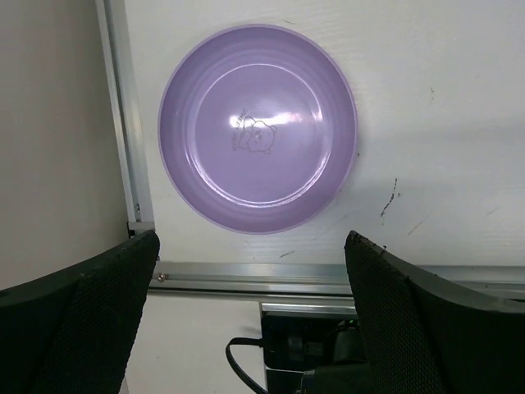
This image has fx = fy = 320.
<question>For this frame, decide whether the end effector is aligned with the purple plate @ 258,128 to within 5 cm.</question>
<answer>No</answer>
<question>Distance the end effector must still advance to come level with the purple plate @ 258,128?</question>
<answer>Something like 18.3 cm.</answer>
